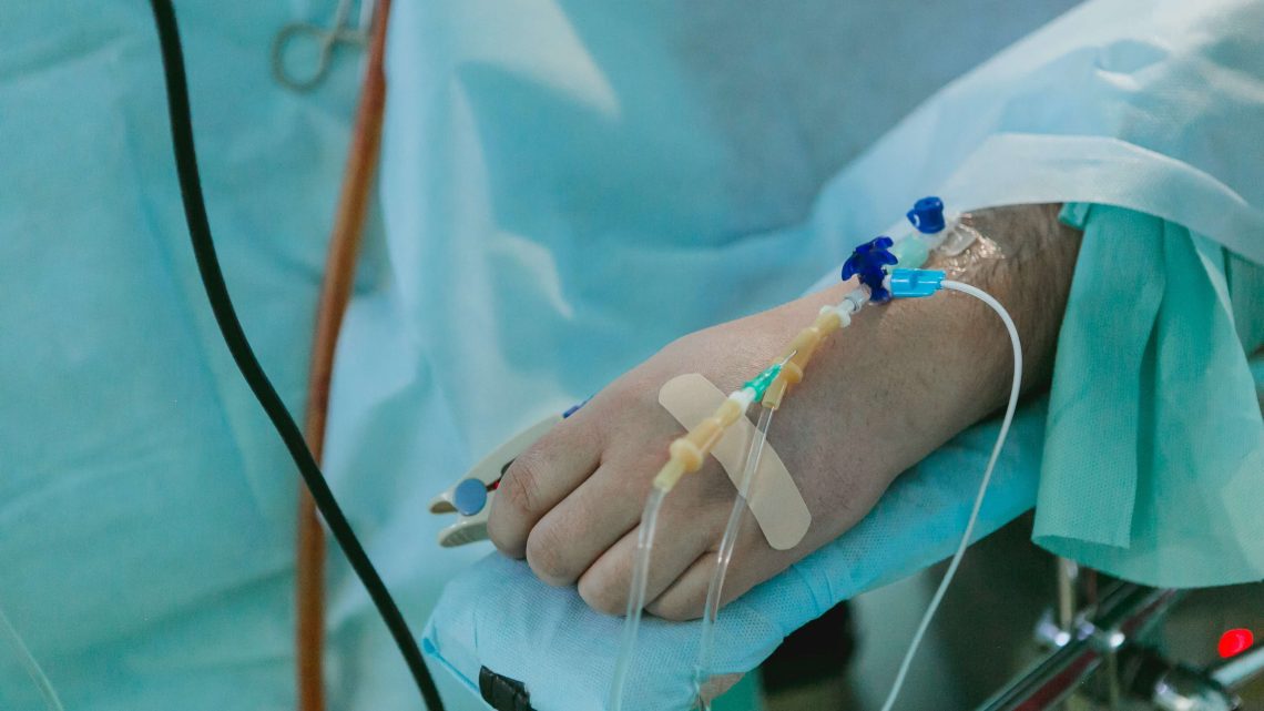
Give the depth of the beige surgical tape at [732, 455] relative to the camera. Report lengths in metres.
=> It's roughly 0.490 metres from the lens.
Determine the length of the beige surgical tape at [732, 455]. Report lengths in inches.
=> Approximately 2.7 inches.
